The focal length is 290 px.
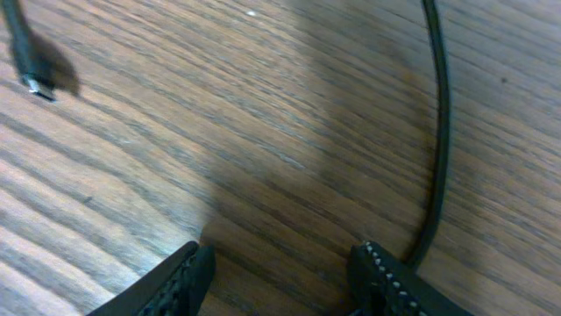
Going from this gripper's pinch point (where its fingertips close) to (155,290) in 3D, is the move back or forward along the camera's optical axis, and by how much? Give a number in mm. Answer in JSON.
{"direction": "back", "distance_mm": 33}

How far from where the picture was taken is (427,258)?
0.327ft

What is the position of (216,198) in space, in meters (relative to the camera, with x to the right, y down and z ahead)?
(-0.024, 0.015, 0.104)

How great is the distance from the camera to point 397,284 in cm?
6.7

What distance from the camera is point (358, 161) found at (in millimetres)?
105

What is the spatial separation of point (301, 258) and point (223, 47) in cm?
8.6

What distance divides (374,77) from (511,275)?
85 mm

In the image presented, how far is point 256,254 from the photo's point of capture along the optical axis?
0.101 meters

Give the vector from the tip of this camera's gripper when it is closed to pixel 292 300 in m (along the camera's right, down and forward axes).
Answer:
(0.004, 0.015, 0.003)

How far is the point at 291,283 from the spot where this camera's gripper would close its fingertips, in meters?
0.011

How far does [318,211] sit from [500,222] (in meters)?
0.066

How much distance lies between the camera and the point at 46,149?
0.108 metres

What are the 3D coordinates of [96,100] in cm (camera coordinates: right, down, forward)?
(-7.3, -2.3, 11.0)

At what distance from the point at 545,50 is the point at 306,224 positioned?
0.381ft

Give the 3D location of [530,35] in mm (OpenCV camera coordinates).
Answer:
(99, -49, 112)

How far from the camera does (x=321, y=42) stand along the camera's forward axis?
11.3cm

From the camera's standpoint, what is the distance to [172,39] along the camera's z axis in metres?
0.114

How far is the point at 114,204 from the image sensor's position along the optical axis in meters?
0.104

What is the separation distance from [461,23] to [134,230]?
5.89 inches

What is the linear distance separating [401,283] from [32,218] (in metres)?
0.126

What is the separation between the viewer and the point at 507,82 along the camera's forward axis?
109 mm

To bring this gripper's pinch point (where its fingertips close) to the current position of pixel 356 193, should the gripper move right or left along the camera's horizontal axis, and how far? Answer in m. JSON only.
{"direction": "right", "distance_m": 0.028}
